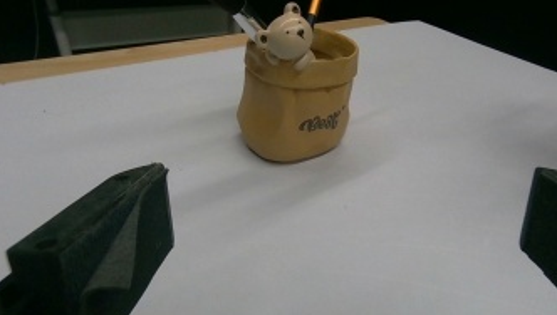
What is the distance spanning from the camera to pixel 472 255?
0.674 ft

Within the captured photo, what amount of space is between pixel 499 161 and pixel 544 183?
245 millimetres

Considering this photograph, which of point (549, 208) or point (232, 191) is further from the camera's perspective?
point (232, 191)

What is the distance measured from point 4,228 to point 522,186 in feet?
1.106

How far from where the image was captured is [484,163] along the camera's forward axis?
11.23 inches

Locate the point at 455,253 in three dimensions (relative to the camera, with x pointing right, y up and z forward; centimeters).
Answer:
(10.5, -5.7, 20.6)

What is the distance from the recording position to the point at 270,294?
179 mm

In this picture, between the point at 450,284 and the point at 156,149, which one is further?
the point at 156,149

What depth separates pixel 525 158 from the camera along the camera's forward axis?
29.4 cm

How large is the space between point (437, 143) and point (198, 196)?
20.3 cm

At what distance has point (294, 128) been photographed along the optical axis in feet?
0.805

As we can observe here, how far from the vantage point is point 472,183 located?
262 mm

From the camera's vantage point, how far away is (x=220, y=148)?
27.7 cm

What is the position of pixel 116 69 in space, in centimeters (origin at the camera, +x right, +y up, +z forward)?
(-16.0, 8.8, 37.5)

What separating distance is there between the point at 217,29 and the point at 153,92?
5.033ft

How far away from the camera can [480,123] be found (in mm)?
340

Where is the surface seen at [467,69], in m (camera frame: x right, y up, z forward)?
(0.245, 0.115, 0.454)

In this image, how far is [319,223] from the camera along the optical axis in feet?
0.723

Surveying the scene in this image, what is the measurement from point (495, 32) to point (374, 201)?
1015 millimetres

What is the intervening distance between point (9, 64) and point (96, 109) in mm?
183

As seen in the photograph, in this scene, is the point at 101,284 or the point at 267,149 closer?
the point at 101,284

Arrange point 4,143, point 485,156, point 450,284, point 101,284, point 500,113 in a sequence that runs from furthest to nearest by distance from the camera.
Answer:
1. point 500,113
2. point 485,156
3. point 4,143
4. point 450,284
5. point 101,284

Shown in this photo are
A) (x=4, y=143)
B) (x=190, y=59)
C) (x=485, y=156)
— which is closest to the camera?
(x=4, y=143)
